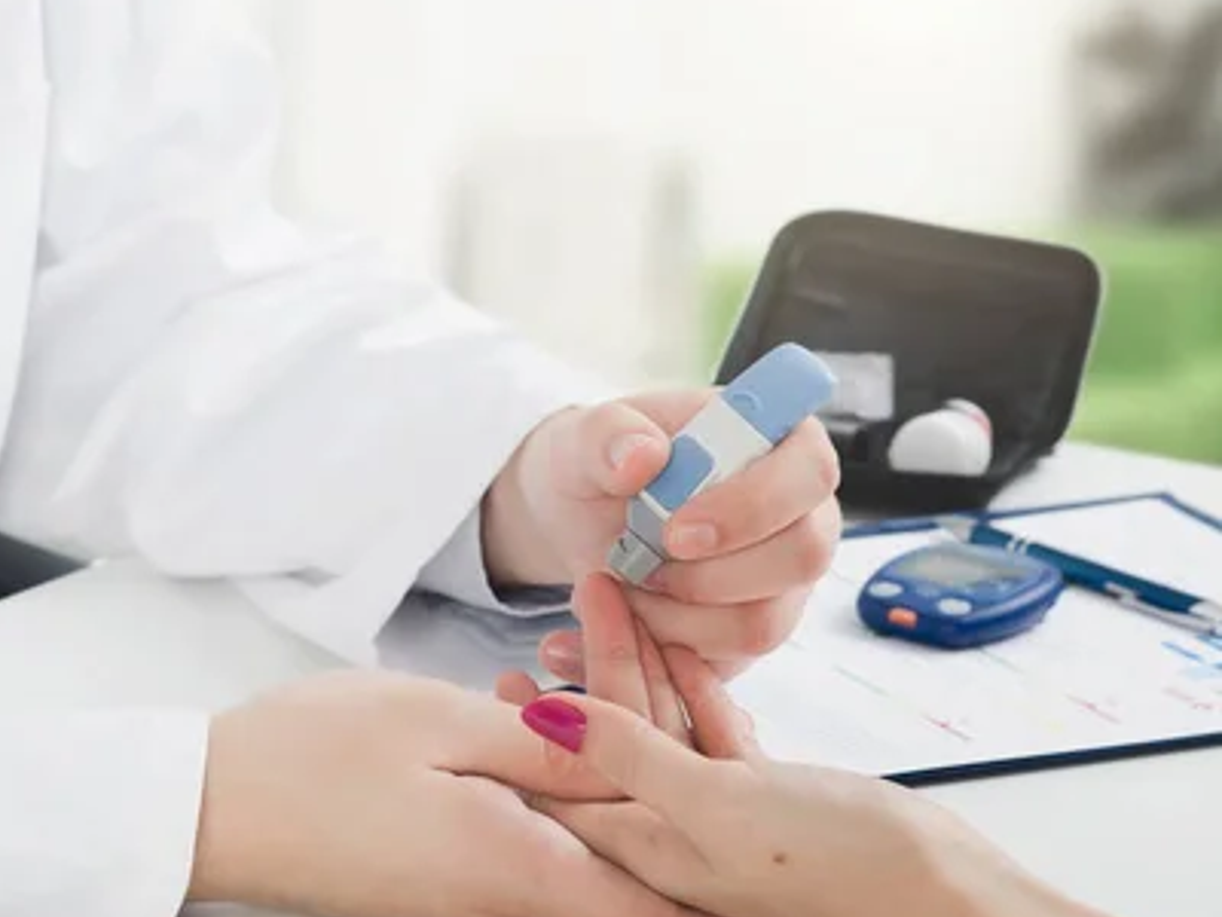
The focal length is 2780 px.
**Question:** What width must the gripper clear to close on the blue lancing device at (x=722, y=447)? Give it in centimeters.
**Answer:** About 2.2 centimeters.

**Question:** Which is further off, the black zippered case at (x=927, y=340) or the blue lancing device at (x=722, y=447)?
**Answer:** The black zippered case.

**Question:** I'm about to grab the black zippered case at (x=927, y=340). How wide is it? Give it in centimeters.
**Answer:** About 13.3 centimeters.

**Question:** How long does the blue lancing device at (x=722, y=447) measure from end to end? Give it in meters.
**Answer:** About 0.094 meters.

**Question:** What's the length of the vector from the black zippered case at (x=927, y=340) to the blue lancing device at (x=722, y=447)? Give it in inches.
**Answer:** About 16.5 inches.

